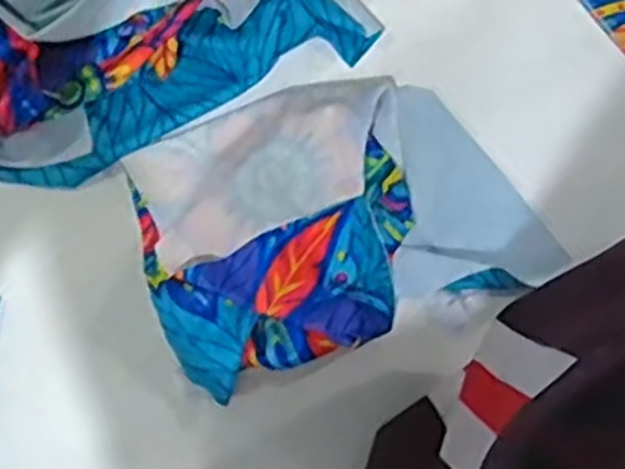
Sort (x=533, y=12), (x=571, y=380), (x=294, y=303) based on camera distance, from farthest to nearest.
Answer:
(x=533, y=12) > (x=294, y=303) > (x=571, y=380)

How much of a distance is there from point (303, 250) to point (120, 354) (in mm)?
156

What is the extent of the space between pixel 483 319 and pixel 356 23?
24.6 cm

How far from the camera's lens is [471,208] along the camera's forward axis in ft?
2.124

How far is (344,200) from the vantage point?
0.636 m

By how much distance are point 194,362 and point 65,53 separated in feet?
0.824

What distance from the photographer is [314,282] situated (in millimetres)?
625

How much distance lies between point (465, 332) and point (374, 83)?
20.3 centimetres

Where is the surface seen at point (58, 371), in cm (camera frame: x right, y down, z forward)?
(-18.9, 10.2, 65.4)

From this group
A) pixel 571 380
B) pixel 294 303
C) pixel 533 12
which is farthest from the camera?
pixel 533 12

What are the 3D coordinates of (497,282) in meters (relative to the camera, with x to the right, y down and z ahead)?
(0.135, 0.035, 0.637)

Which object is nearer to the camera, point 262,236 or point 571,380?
point 571,380

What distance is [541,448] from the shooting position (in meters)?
0.347

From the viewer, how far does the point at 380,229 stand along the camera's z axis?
25.13 inches

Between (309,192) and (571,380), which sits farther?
(309,192)

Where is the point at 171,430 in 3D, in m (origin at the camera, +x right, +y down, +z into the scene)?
(-0.103, 0.144, 0.646)

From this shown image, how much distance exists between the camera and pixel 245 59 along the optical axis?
0.664m

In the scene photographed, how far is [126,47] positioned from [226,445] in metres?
0.305

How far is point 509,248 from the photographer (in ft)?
2.107

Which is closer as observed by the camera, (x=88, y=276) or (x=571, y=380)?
(x=571, y=380)

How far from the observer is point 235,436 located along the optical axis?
0.651m

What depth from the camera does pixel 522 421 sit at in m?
0.383

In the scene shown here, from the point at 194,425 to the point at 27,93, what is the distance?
0.902 ft
